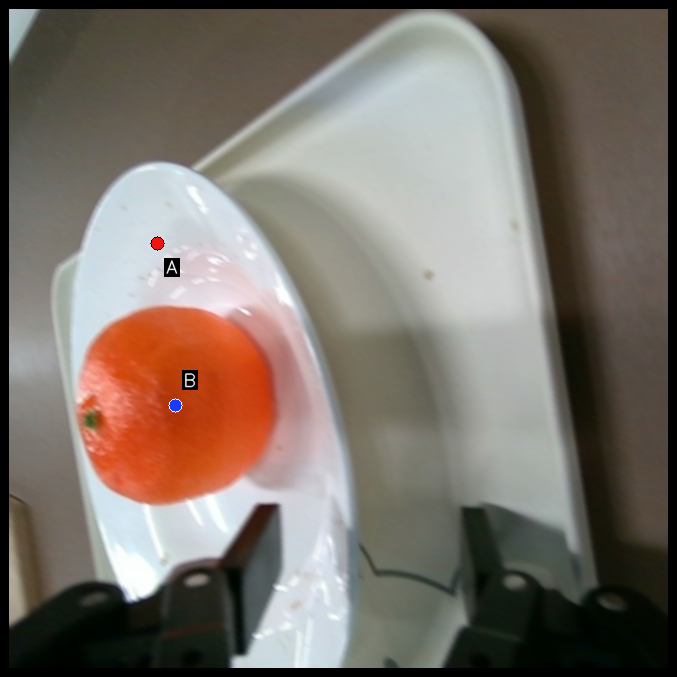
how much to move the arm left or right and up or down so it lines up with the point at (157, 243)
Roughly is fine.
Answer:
4 inches to the left / 4 inches up
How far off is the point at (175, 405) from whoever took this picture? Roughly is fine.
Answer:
7 inches
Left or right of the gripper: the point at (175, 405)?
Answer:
left
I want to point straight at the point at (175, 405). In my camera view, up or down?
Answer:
up
